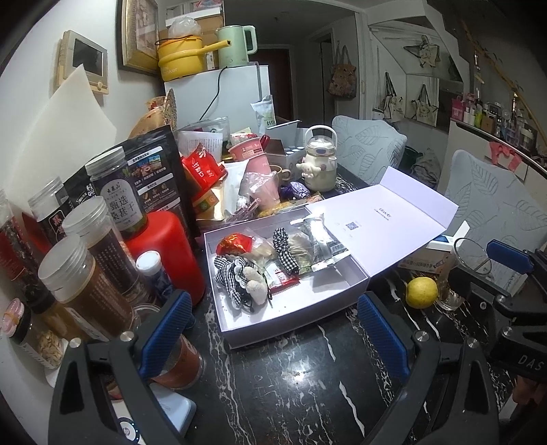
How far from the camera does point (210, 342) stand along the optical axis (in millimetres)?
276

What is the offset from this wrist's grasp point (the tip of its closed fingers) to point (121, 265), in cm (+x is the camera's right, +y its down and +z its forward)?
(-16.3, 0.2, 5.3)

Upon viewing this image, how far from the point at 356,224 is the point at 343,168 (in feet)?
1.602

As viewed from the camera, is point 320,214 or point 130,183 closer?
point 130,183

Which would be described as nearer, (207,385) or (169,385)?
(169,385)

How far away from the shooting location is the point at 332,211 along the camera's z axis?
416 mm

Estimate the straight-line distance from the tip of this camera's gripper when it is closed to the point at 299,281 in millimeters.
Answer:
236

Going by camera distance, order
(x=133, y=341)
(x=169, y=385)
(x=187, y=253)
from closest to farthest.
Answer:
(x=133, y=341) → (x=169, y=385) → (x=187, y=253)

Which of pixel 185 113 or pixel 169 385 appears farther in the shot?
pixel 185 113

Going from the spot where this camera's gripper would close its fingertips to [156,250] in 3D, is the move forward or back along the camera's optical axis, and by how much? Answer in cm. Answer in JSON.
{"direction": "forward", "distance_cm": 11.1}

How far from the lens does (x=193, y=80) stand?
0.739 meters

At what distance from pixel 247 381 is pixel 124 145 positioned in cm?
39.9

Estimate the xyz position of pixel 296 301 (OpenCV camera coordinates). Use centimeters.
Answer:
(3.8, 11.3, 32.6)

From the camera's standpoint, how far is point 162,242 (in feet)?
0.815

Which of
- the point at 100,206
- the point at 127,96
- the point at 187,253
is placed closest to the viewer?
the point at 100,206

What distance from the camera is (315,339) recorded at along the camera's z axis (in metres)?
0.273

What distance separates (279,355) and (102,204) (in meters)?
0.287

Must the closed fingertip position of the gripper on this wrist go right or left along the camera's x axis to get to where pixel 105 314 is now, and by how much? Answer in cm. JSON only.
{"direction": "left", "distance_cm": 15.3}

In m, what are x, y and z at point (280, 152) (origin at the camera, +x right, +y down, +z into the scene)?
(0.023, -0.238, 0.599)

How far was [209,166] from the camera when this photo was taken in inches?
19.22

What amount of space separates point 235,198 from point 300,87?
3.562 m

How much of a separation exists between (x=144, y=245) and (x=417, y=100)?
107.19 inches

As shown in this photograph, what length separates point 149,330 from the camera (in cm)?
7.2

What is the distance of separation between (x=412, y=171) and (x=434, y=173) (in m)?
0.232

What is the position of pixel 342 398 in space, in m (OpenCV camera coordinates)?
(0.089, 0.213, 0.195)

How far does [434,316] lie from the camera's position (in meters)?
0.260

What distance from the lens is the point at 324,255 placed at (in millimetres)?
327
